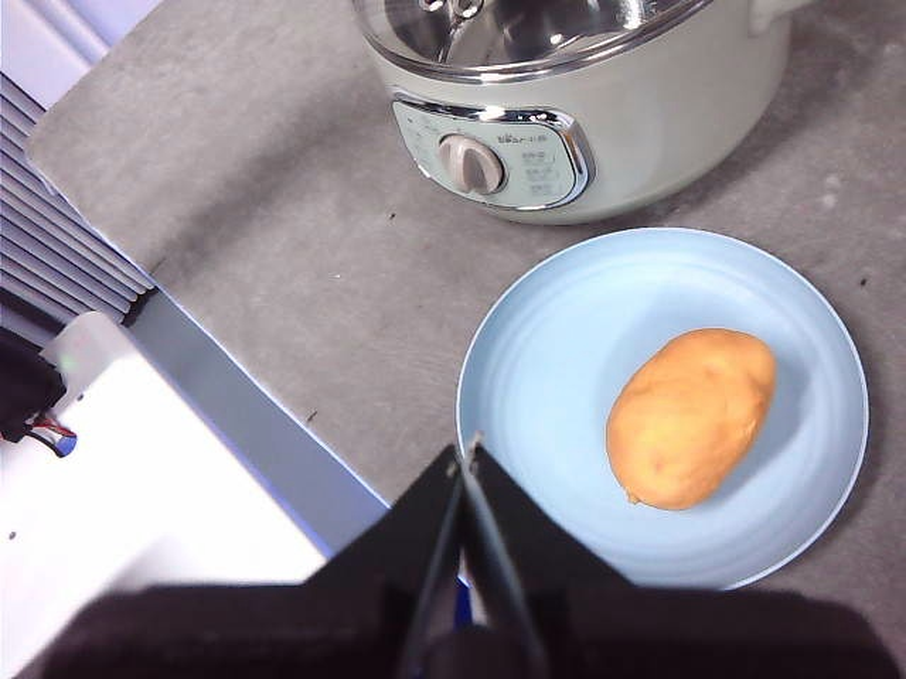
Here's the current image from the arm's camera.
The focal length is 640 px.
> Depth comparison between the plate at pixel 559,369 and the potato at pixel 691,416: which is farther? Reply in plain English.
Of the plate at pixel 559,369 and the potato at pixel 691,416, the more remote from the camera is the plate.
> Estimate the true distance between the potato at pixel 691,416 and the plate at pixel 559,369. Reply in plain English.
The potato at pixel 691,416 and the plate at pixel 559,369 are 10.2 cm apart.
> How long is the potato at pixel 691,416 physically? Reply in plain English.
Measured along its longest side, the potato at pixel 691,416 is about 9.3 cm.
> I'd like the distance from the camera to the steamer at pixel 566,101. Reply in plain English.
The camera is separated from the steamer at pixel 566,101 by 30.5 cm.
